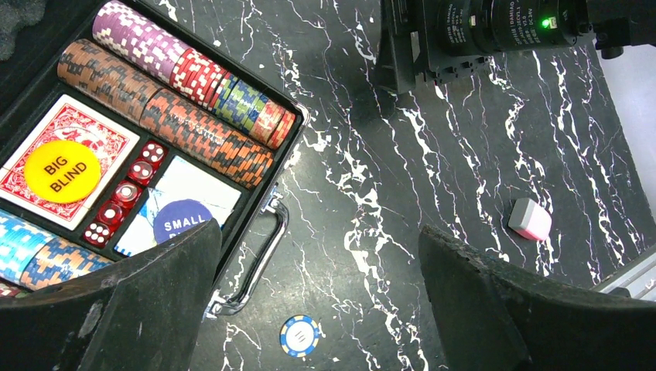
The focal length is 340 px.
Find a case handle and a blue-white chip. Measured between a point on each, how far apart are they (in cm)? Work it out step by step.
Case handle: at (224, 307), depth ≈ 28.9 cm
Blue-white chip: at (299, 331), depth ≈ 33.3 cm
Gap in the image plane ≈ 7.4 cm
Depth gap = 33.3 - 28.9 = 4.4 cm
Straight-line distance = √(gap in the image plane² + depth gap²) = √(7.4² + 4.4²) = 8.6 cm
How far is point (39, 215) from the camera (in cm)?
25.2
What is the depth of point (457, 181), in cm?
42.3
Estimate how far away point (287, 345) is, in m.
0.328
